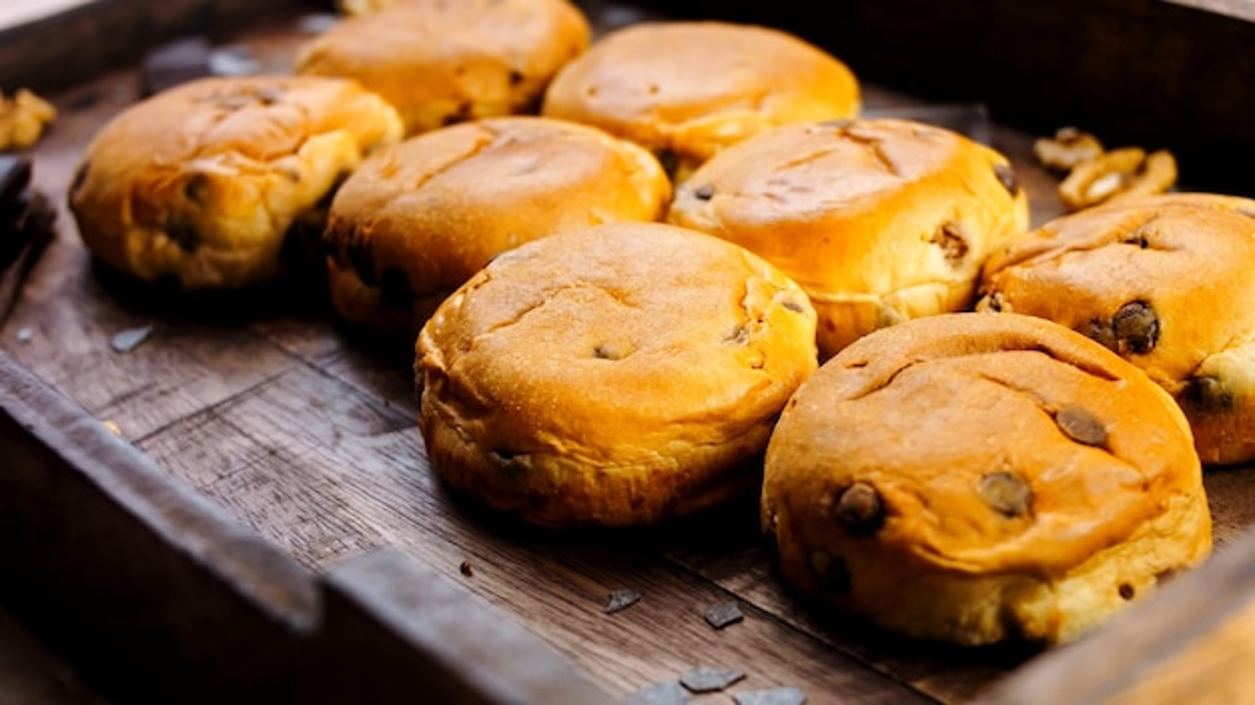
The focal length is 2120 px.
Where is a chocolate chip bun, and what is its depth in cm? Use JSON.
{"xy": [983, 481], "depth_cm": 39.6}
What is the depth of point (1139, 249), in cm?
46.2
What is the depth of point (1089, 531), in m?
0.390
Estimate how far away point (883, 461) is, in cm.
40.2
